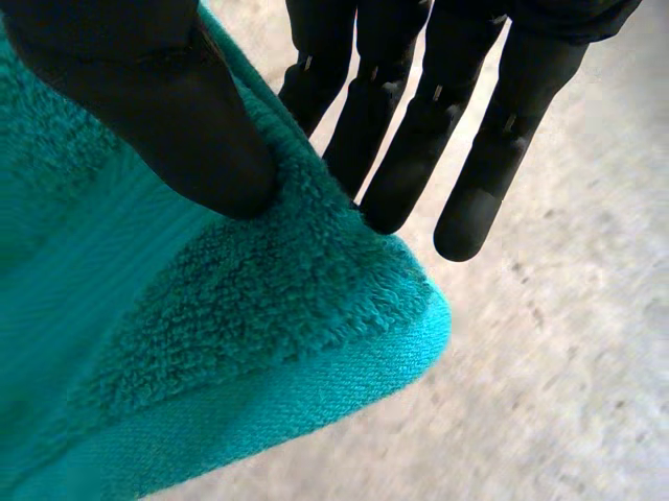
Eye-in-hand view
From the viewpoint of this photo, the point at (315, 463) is 50.8 cm away.
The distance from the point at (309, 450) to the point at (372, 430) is 8.7 cm.
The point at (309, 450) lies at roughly 51.0 cm from the camera.
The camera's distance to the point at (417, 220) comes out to 60.7 cm.
